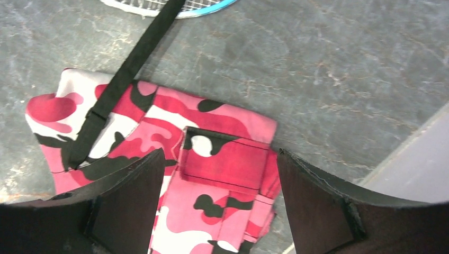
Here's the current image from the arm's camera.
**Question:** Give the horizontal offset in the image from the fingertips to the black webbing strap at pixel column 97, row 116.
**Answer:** 0.135 m to the left

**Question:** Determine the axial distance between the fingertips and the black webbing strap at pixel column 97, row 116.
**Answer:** Approx. 0.084 m

